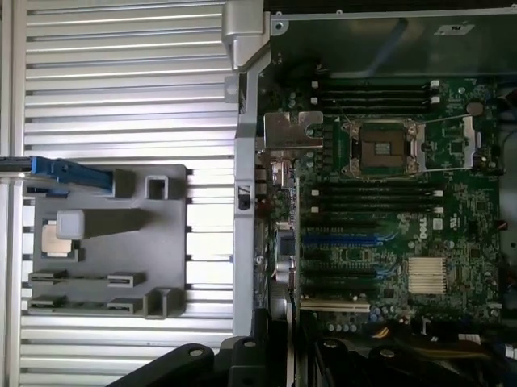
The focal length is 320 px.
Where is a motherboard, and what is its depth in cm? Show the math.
Pixel: (384, 195)
Opposite edges: (378, 79), (394, 320)
Size in the image = √((394 - 378)² + (320 - 79)²) = 242 px
True size ≈ 30.6 cm
Distance = focal length × true size / size in the image = 320 × 30.6 / 242 = 40.5 cm
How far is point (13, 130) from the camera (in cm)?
46.8
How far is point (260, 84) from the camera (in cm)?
29.6
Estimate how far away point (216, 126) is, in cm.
44.3
